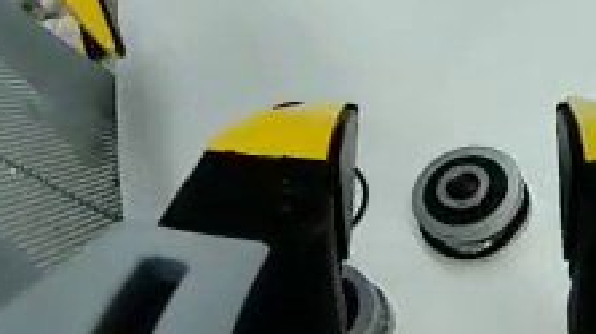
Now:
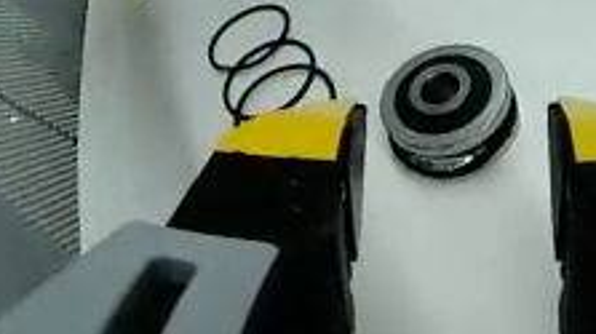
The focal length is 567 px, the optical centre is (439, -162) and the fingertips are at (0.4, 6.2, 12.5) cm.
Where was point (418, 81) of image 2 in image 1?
[443, 179]
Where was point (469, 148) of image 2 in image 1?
[489, 235]
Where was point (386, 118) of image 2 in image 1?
[415, 208]
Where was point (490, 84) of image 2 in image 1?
[506, 180]
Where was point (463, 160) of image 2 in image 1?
[485, 244]
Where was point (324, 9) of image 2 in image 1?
[331, 75]
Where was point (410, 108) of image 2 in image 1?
[437, 202]
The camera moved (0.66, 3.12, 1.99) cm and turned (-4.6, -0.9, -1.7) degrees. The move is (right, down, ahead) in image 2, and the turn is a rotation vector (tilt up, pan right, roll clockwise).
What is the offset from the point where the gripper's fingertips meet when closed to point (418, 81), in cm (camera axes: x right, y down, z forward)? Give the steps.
Same point in image 1: (443, 179)
Lens distortion: too large to triangulate
Depth by eye ≈ 17.0 cm
Right of the camera ≈ -0.7 cm
Down from the camera ≈ 7.8 cm
Offset = (right, down, depth) − fingertips = (-0.7, 7.8, 17.0) − (0.4, 6.2, 12.5) = (-1.1, 1.6, 4.5) cm
Between the fingers? no
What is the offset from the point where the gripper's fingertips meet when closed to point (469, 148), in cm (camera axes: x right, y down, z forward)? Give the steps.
Same point in image 1: (489, 235)
Lens distortion: too large to triangulate
Depth by eye ≈ 14.9 cm
Right of the camera ≈ 0.9 cm
Down from the camera ≈ 9.1 cm
Offset = (right, down, depth) − fingertips = (0.9, 9.1, 14.9) − (0.4, 6.2, 12.5) = (0.5, 2.9, 2.4) cm
Between the fingers? no
